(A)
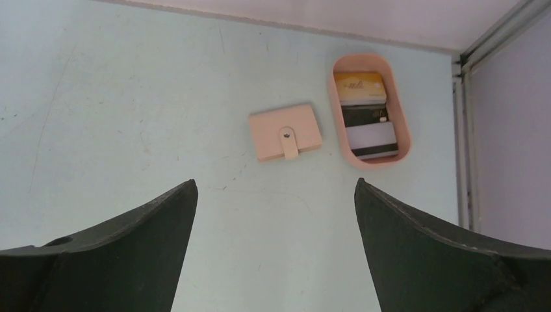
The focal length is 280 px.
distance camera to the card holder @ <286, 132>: 437mm
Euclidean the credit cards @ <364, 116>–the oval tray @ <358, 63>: 92mm
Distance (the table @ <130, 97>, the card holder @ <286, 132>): 267mm
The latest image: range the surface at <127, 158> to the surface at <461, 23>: 594mm
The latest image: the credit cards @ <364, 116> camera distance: 460mm
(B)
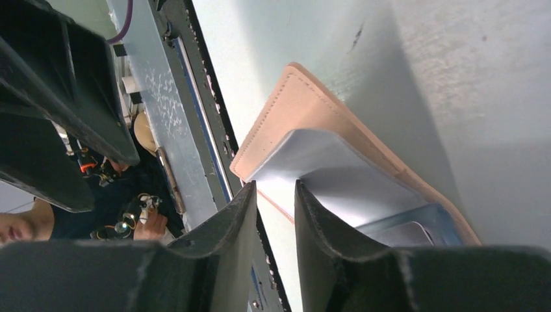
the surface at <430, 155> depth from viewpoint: 106mm
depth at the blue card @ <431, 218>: 105mm
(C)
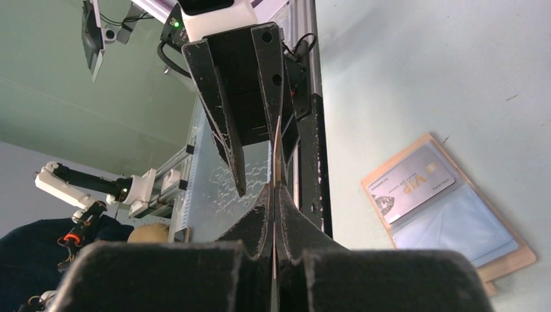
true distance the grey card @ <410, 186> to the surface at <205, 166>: 587mm
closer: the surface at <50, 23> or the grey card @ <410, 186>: the grey card @ <410, 186>
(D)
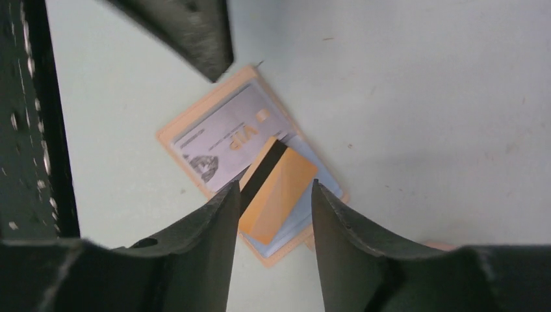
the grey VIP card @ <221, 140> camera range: 243mm
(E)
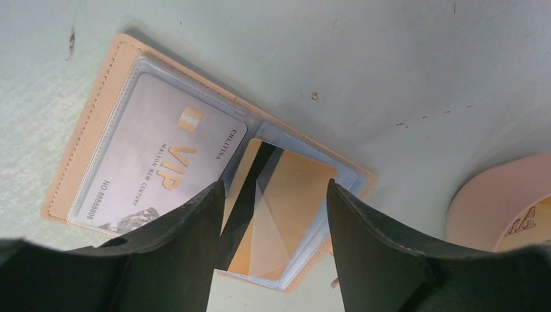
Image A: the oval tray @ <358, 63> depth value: 471mm
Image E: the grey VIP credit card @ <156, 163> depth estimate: 141mm
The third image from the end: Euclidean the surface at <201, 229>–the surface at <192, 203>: 113mm
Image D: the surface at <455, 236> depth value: 296mm
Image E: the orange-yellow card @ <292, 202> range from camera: 167mm
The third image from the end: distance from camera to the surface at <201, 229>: 675mm
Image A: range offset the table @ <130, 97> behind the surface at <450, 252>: 394mm
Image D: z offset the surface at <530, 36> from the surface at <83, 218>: 73mm
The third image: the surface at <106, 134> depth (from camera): 1676mm
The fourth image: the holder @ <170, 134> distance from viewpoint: 241mm
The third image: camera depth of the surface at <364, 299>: 29mm
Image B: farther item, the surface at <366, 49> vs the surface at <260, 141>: the surface at <260, 141>
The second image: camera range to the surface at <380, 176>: 110mm
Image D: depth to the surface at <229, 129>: 244mm
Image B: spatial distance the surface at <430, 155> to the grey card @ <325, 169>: 42mm
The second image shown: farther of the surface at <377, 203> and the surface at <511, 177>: the surface at <377, 203>
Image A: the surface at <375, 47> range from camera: 518mm
